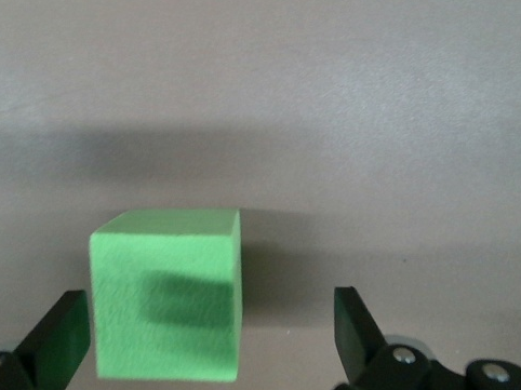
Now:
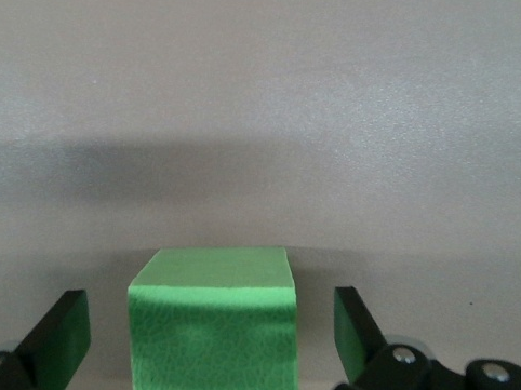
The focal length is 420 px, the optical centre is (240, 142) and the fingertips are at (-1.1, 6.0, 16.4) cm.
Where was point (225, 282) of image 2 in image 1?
[175, 231]
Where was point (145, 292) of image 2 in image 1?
[104, 239]
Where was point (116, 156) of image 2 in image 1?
[90, 126]
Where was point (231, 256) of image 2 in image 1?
[191, 216]
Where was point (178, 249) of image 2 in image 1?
[145, 209]
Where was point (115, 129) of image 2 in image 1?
[89, 102]
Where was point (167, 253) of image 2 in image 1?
[133, 212]
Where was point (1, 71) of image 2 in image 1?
out of view
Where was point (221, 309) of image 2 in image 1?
[168, 254]
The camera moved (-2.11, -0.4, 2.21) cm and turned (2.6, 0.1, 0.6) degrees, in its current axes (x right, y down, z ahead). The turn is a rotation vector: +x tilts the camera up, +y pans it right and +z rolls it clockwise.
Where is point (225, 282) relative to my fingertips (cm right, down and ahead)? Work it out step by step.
In image 1: (175, 231)
Lens distortion: small
Corrected for the turn = (175, 231) rotated by (-2.6, -0.1, -0.6) degrees = (175, 252)
Shift in x = 175 - 225 = -50 px
Pixels from centre = 175 - 240 = -65 px
Depth = (focal length * move right - pixels from centre * move ahead) / shift = (420 * (-2.11) - (-65) * 2.21) / (-50) = (-886.2 - (-143.65)) / (-50) = -742.55 / (-50) = 14.9 cm
Right of the camera = (x - centre x) * depth / focal length = (225 - 240) * 14.9 / 420 = -0.5 cm
Down from the camera = (y - centre y) * depth / focal length = (282 - 142) * 14.9 / 420 = 5.0 cm
Offset = (right, down, depth) - fingertips = (-0.5, 5.0, 14.9) - (-1.1, 6.0, 16.4) = (0.6, -1.0, -1.5) cm
Would the fingertips close on that exact spot? maybe
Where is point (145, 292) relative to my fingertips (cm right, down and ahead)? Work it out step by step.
In image 1: (104, 239)
Lens distortion: small
Corrected for the turn = (104, 239) rotated by (-2.6, -0.1, -0.6) degrees = (103, 261)
Shift in x = 103 - 145 = -42 px
Pixels from centre = 103 - 240 = -137 px
Depth = (focal length * move right - pixels from centre * move ahead) / shift = (420 * (-2.11) - (-137) * 2.21) / (-42) = (-886.2 - (-302.77)) / (-42) = -583.43 / (-42) = 13.9 cm
Right of the camera = (x - centre x) * depth / focal length = (145 - 240) * 13.9 / 420 = -3.1 cm
Down from the camera = (y - centre y) * depth / focal length = (292 - 142) * 13.9 / 420 = 5.0 cm
Offset = (right, down, depth) - fingertips = (-3.1, 5.0, 13.9) - (-1.1, 6.0, 16.4) = (-2.0, -1.0, -2.5) cm
Would the fingertips close on that exact spot? maybe
